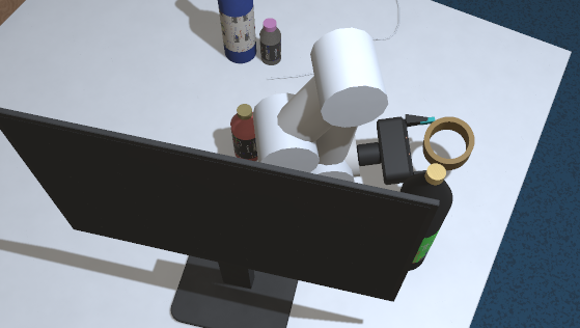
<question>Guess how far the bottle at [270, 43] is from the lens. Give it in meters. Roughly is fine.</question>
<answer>1.4</answer>
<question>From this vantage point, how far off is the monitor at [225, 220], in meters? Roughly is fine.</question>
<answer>0.9</answer>
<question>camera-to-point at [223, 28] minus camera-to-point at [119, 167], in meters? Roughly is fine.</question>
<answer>0.6</answer>
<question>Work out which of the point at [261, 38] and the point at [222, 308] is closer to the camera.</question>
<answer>point at [222, 308]</answer>
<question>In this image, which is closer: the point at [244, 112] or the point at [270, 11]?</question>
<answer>point at [244, 112]</answer>
